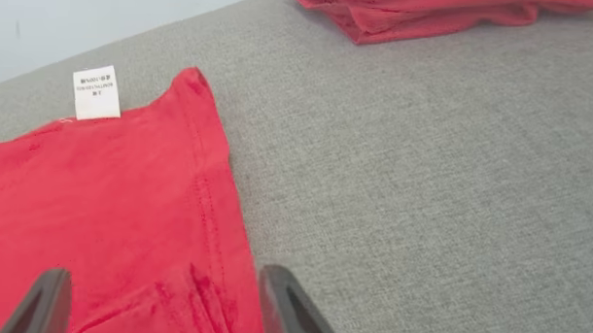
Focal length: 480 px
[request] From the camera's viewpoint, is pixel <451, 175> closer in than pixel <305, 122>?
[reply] Yes
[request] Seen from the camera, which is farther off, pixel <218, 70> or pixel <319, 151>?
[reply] Pixel <218, 70>
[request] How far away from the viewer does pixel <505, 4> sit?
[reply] 324 mm
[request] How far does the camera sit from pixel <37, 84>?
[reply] 371 mm
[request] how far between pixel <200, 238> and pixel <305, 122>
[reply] 96 mm
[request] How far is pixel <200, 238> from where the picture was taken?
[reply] 197 mm
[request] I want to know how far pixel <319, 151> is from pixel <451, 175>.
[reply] 58 mm
